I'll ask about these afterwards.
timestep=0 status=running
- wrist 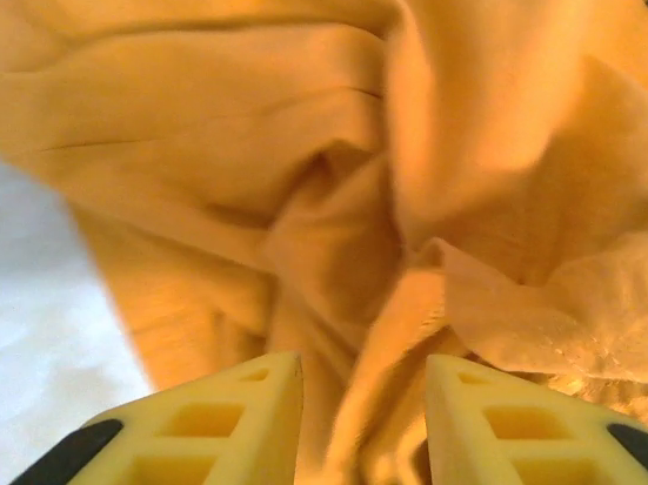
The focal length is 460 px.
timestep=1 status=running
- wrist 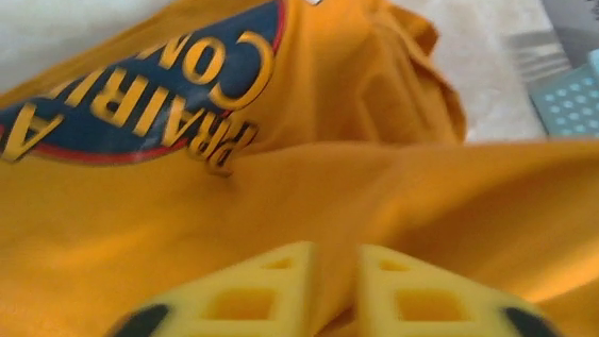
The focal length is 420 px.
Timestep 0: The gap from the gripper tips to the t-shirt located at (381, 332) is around 4 cm.
